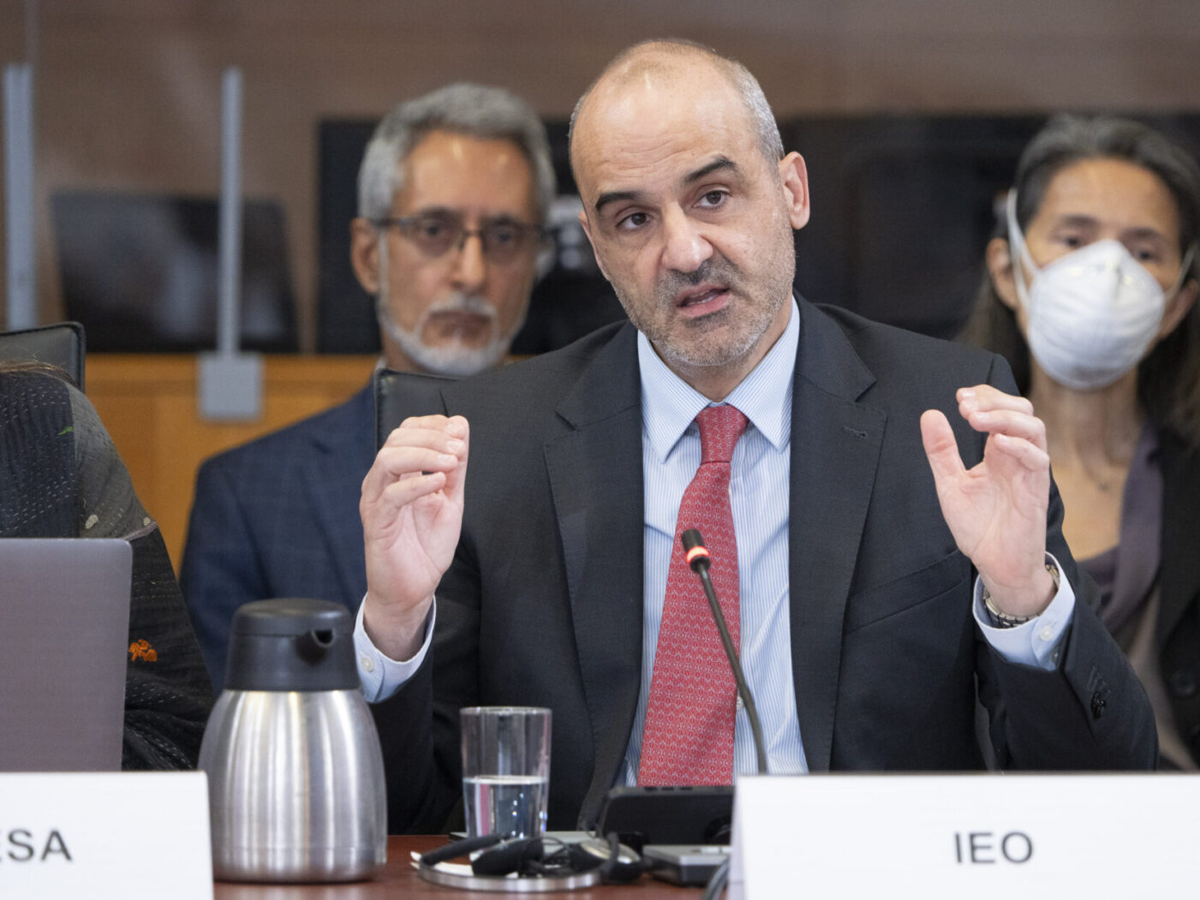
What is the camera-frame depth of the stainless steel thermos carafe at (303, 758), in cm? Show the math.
Opposite edges: (286, 598), (296, 883)
True size parallel to the image plane ≈ 17.8 cm
Apparent size = √((296 − 286)² + (883 − 598)²) = 285 px
Focal length ≈ 6260 px
Depth = focal length × true size / apparent size = 6260 × 17.8 / 285 = 391.0 cm
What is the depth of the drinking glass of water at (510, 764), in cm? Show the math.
Opposite edges: (511, 707), (511, 837)
True size parallel to the image plane ≈ 8.3 cm
Apparent size = 837 − 707 = 130 px
Depth = focal length × true size / apparent size = 6260 × 8.3 / 130 = 399.7 cm
